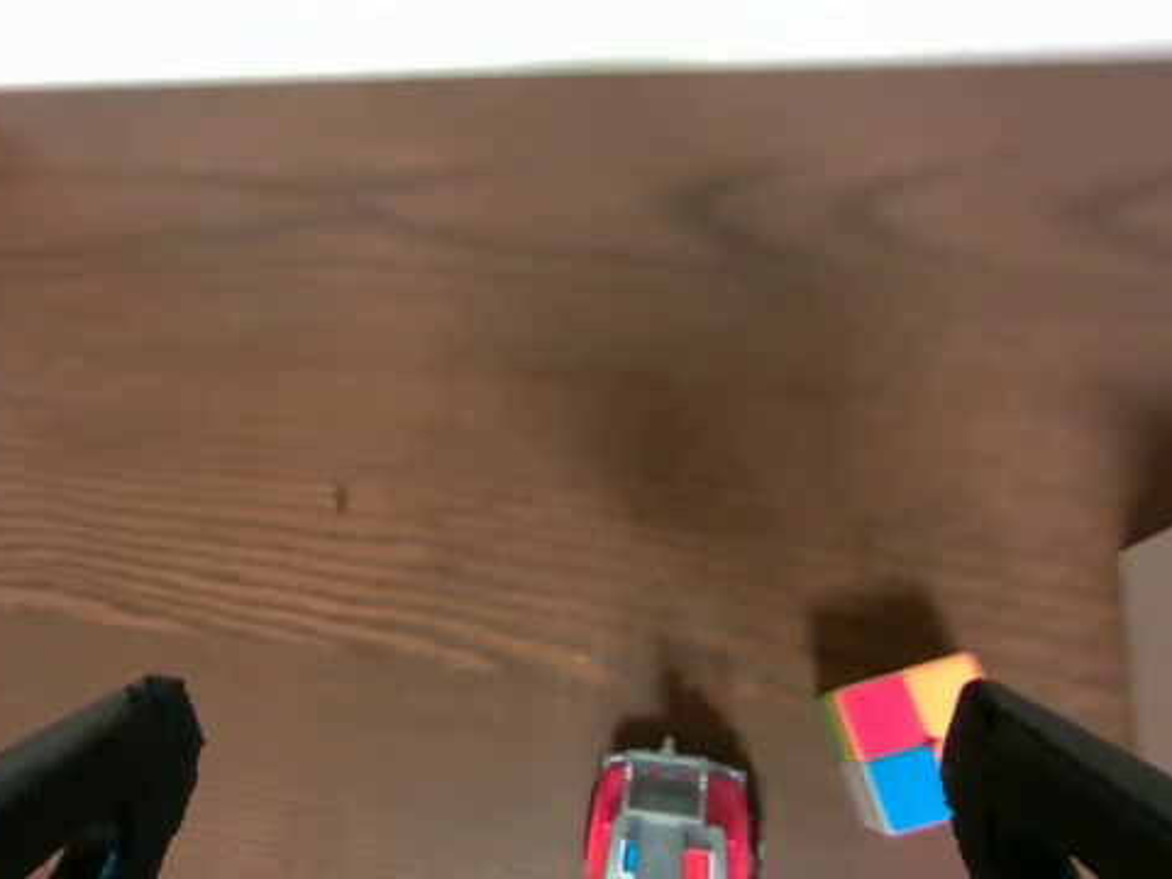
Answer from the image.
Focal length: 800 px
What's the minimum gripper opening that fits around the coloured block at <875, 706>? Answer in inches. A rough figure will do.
1 in.
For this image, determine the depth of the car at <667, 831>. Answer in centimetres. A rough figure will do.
25 cm.
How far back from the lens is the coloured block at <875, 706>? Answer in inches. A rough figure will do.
11 in.
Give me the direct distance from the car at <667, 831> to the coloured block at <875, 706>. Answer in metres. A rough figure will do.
0.09 m.
